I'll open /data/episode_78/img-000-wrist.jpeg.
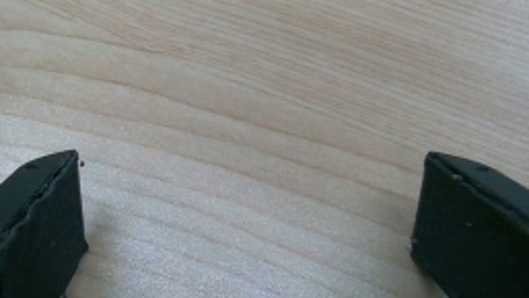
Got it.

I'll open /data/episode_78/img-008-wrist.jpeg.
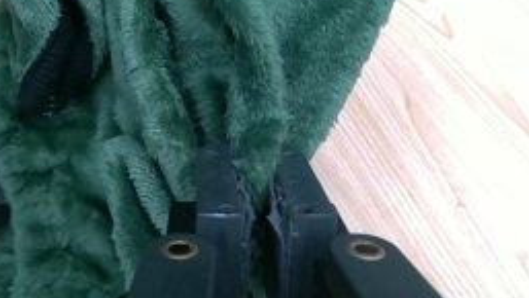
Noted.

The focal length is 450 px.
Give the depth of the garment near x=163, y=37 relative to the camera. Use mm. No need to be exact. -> 109 mm
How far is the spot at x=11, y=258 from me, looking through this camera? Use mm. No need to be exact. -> 138 mm
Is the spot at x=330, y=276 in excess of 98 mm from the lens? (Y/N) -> N
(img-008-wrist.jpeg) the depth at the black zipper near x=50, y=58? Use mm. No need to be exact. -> 125 mm
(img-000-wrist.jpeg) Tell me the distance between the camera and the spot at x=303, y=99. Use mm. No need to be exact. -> 124 mm
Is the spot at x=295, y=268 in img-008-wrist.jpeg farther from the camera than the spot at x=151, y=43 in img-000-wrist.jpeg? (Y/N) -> N
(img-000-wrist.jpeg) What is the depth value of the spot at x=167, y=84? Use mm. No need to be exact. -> 122 mm
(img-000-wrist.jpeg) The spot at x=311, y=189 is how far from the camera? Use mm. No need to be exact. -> 111 mm
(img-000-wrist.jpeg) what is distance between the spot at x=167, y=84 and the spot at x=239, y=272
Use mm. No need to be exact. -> 55 mm
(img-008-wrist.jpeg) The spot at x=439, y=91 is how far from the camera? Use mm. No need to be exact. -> 247 mm
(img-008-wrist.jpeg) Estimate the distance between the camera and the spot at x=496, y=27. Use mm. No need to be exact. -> 272 mm
